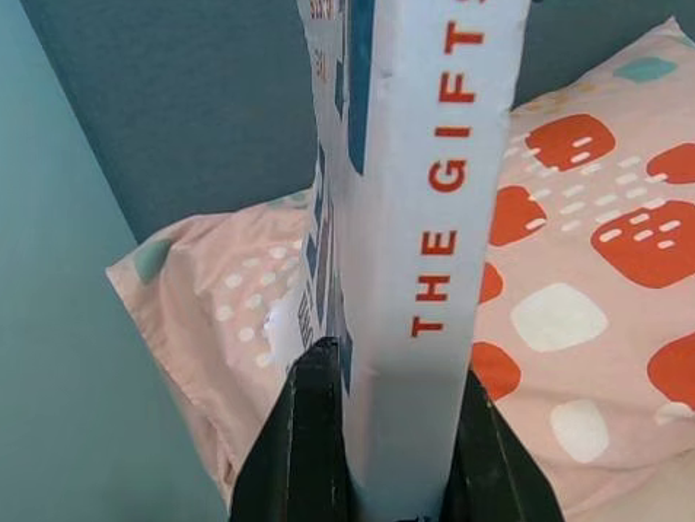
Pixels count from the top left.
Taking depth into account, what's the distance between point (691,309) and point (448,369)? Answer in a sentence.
They're about 0.419 m apart.
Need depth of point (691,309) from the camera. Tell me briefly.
Roughly 0.416 m from the viewpoint.
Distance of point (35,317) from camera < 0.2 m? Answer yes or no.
No.
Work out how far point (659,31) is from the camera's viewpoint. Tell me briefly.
Roughly 0.664 m.
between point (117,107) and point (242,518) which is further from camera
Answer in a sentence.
Point (117,107) sits farther back.
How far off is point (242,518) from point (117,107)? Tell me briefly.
About 0.459 m apart.
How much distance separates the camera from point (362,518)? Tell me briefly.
0.068 m from the camera.
